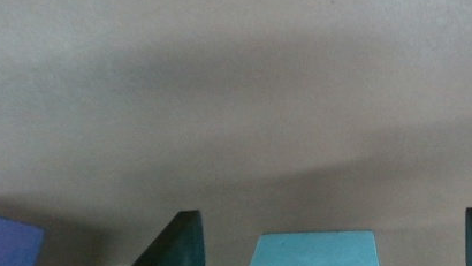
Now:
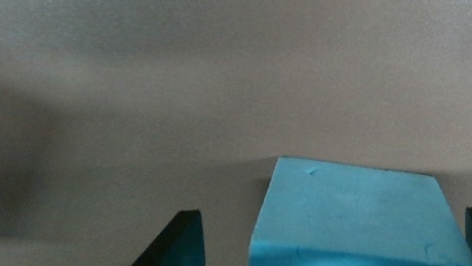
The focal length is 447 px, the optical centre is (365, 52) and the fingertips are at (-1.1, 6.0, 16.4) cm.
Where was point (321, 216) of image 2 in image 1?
out of view
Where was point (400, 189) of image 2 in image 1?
[343, 244]
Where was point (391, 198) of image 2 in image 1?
[336, 252]
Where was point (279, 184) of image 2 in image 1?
[258, 256]
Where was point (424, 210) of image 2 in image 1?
[357, 257]
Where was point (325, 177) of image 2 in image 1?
[291, 245]
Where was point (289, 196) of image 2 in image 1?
[265, 263]
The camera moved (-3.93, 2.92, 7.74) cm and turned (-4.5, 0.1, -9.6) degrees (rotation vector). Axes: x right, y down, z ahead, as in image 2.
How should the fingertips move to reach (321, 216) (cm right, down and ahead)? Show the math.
Match in image 1: out of view, so can't triangulate
Depth by eye ≈ 13.5 cm
Right of the camera = (x - centre x) * depth / focal length = (321 - 365) * 13.5 / 447 = -1.3 cm
Down from the camera = (y - centre y) * depth / focal length = (216 - 52) * 13.5 / 447 = 5.0 cm
Offset = (right, down, depth) - fingertips = (-1.3, 5.0, 13.5) - (-1.1, 6.0, 16.4) = (-0.2, -1.0, -2.9) cm
If I closed now, would that point be between the fingertips? maybe
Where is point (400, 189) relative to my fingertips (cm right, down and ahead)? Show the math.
Match in image 1: (343, 244)
Lens distortion: small
Without the rotation = (343, 244) rotated by (4.5, -0.1, 9.6) degrees = (315, 198)
Parallax in x = 315 - 400 = -85 px
Pixels from centre = 315 - 365 = -50 px
Depth = (focal length * move right - pixels from centre * move ahead) / parallax = (447 * (-3.93) - (-50) * 7.74) / (-85) = (-1756.71 - (-387)) / (-85) = -1369.71 / (-85) = 16.1 cm
Right of the camera = (x - centre x) * depth / focal length = (400 - 365) * 16.1 / 447 = 1.3 cm
Down from the camera = (y - centre y) * depth / focal length = (189 - 52) * 16.1 / 447 = 4.9 cm
Offset = (right, down, depth) - fingertips = (1.3, 4.9, 16.1) - (-1.1, 6.0, 16.4) = (2.4, -1.1, -0.3) cm
If I closed now, would that point be between the fingertips? maybe
